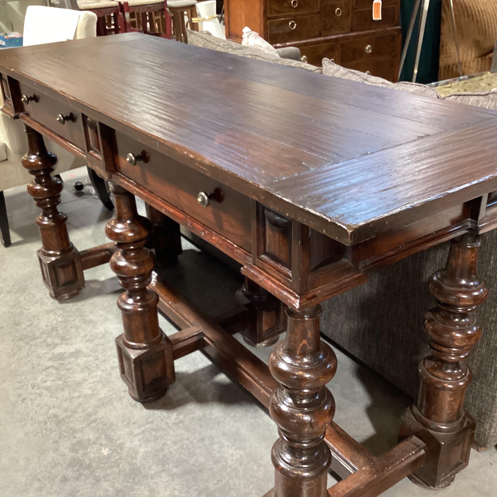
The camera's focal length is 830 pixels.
Input: Could a parallel gripper set to 0.7 feet close around the turned wooden leg at (447, 368)? Yes or no?
Output: Yes.
Input: closest to cam between the carved square leg block at (439, 451) and the gray throw pillow at (242, 50)?
Output: The carved square leg block.
Input: What's larger, the turned wooden leg at (447, 368) or the carved side panel at (278, 237)?
Output: The turned wooden leg.
Input: Guess how far the table drawer at (187, 190) is from the lens.
Output: 6.4 feet.
